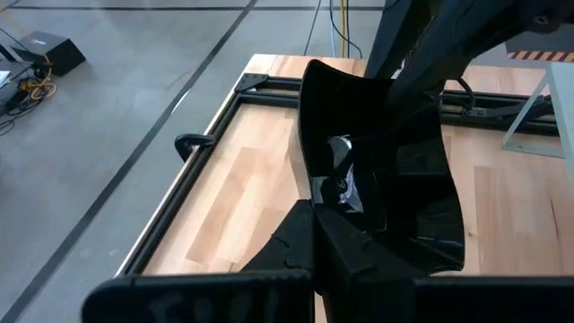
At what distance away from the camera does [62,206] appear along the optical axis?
5.497 feet

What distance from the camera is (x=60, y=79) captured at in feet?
8.505

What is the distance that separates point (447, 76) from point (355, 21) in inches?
105.02

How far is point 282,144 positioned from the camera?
1.784 ft

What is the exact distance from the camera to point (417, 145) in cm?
15.2

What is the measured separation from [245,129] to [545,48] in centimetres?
221.1

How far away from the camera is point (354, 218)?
0.140 metres

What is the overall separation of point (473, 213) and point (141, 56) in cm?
295.6

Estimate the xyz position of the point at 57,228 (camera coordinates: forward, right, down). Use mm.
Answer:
(1583, -1276, 354)

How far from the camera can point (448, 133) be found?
0.502 metres

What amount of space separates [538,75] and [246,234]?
620 millimetres

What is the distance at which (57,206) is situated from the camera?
1.680m

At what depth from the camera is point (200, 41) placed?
2634mm

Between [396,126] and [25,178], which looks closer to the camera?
[396,126]

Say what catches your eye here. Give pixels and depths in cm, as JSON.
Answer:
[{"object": "plate", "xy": [377, 170], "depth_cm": 15.1}]

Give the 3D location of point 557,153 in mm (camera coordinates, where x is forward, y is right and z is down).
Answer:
(445, 415, -16)

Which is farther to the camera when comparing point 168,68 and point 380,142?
point 168,68

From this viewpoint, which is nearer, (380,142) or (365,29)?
(380,142)
